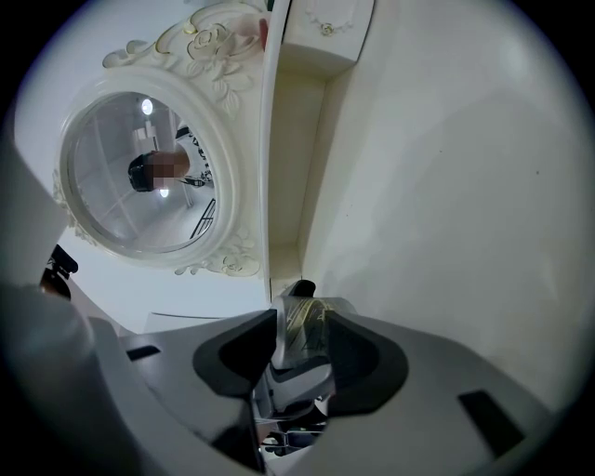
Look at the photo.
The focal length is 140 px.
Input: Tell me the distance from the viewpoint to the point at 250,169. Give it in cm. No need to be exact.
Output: The depth is 24 centimeters.
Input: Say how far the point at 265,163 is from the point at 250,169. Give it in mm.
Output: About 124 millimeters apart.
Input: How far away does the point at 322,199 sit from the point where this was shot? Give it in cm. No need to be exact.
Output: 21 centimeters or so.
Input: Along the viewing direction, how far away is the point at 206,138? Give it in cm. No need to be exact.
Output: 17 centimeters.
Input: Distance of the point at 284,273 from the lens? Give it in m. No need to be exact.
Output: About 0.33 meters.
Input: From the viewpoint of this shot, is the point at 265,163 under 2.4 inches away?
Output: Nope
